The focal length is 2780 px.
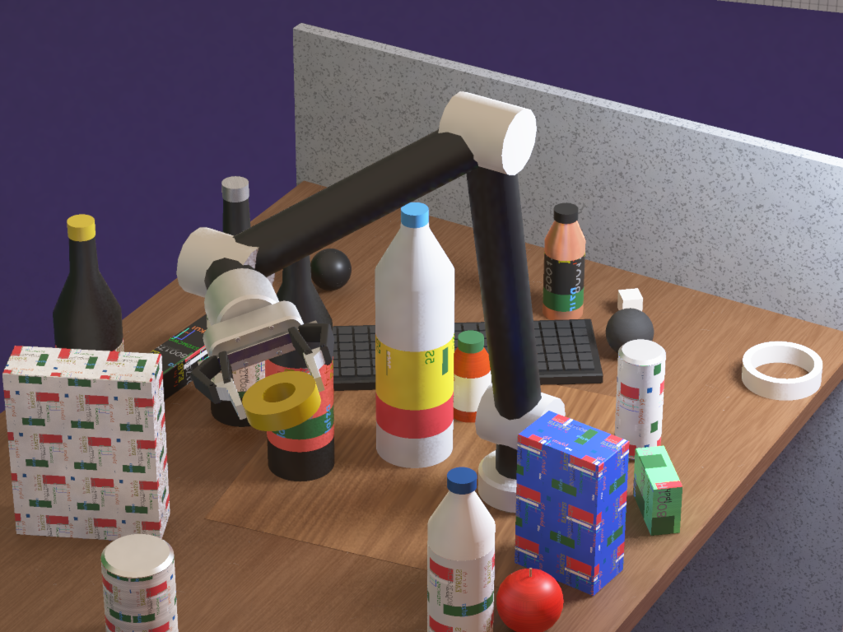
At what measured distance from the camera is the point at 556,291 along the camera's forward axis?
3.409 m

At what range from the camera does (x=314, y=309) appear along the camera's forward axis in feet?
9.960

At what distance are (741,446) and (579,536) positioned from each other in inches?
13.77

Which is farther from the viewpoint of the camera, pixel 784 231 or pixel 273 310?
pixel 784 231

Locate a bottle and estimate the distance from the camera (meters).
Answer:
[564, 266], 3.388 meters

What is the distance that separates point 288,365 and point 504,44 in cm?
272.9

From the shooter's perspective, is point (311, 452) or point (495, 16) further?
point (495, 16)

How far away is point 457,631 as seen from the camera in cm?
284.3

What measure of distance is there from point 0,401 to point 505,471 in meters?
1.650

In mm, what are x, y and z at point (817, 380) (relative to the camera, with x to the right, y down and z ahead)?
(469, 76, 3288)

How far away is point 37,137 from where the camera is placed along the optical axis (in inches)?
209.97

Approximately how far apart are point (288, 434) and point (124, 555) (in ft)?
1.101

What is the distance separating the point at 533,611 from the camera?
9.349ft

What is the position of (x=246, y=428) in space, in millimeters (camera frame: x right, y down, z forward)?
(-203, 130, 3222)

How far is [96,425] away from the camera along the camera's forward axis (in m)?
2.954

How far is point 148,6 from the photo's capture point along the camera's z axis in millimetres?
5850

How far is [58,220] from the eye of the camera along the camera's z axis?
5.050 meters

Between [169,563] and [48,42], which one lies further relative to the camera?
[48,42]
